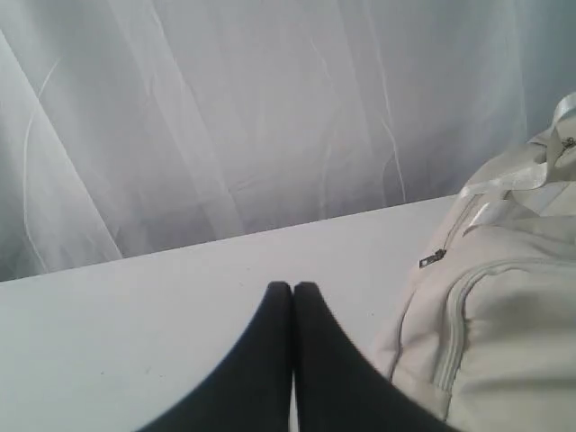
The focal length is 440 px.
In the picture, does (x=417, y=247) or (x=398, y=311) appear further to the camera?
(x=417, y=247)

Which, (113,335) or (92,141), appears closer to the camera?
(113,335)

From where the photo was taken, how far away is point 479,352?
0.316 metres

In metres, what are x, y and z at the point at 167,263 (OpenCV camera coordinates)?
(-0.203, 0.115, 0.761)

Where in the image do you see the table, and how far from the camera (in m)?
(136, 334), 0.584 m

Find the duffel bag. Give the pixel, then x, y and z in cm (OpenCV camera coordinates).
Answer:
(504, 315), at (14.0, 7.7, 28.8)

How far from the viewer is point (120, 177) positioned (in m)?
0.840

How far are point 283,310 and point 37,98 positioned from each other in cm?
83.3

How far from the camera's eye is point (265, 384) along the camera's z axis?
0.071m

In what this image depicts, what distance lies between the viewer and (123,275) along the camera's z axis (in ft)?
2.476

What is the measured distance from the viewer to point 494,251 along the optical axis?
0.294m

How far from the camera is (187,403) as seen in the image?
0.066 meters

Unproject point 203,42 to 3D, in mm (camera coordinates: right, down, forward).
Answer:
(-133, -246, 716)

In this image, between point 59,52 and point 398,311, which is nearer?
point 398,311

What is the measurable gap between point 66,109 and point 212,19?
31.2cm

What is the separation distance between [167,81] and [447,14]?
45.9 centimetres

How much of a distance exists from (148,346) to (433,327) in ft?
1.211

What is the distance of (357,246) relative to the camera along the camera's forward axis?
66.2 centimetres

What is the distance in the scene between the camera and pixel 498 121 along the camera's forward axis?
76.3 centimetres
